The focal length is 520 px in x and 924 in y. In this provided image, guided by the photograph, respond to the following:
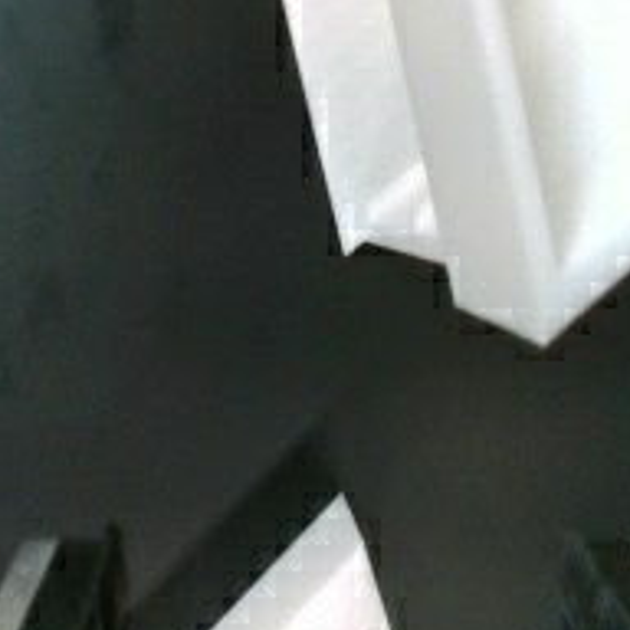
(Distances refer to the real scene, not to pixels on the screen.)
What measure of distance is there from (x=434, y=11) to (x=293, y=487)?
13.0cm

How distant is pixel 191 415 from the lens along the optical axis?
0.18m

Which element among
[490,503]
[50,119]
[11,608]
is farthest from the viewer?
[490,503]

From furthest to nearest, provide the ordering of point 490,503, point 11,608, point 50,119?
point 490,503 > point 50,119 > point 11,608

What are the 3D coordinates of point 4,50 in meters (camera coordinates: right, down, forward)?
(-0.100, -0.048, 0.166)

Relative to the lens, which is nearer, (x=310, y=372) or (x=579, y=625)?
(x=579, y=625)

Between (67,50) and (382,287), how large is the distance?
11.8cm

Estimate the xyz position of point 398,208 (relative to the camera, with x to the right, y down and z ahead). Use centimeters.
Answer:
(3.1, -2.2, 19.4)

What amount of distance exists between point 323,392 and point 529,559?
0.315 ft

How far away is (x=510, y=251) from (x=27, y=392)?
0.526 ft

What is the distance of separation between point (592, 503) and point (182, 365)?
0.17 m

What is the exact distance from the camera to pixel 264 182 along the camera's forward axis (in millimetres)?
185

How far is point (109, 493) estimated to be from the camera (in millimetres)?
182

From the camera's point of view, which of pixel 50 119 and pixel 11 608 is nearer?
pixel 11 608

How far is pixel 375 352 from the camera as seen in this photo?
0.645 feet

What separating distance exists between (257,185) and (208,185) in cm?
1.7

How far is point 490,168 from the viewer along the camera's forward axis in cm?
7.6

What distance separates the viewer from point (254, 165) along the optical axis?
0.602ft

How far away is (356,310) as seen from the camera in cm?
19.4

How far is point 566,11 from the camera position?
0.10 meters

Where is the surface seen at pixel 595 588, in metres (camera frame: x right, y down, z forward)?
(0.042, 0.023, 0.078)

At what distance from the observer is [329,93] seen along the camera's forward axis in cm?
18.7
